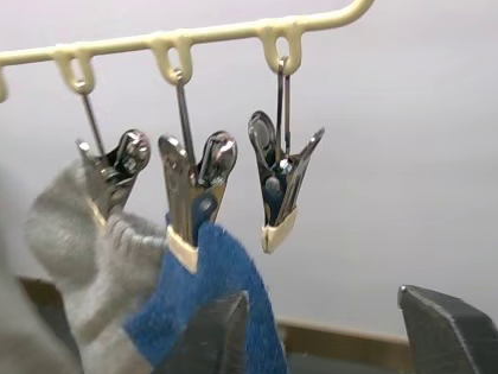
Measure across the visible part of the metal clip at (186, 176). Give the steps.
Real size ≈ 2.7 cm
Edges: (164, 169), (224, 190)
Size in pixels = √((224 - 164)² + (190 - 169)²) = 64 px
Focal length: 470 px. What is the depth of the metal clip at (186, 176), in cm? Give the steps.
Distance from the camera = focal length × real size / size in pixels = 470 × 2.7 / 64 = 19.8 cm
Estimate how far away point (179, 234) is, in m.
0.211
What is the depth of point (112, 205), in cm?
23.6
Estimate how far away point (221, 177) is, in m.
0.201
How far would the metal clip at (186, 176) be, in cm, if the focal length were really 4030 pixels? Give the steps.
Distance from the camera = focal length × real size / size in pixels = 4030 × 2.7 / 64 = 170.0 cm
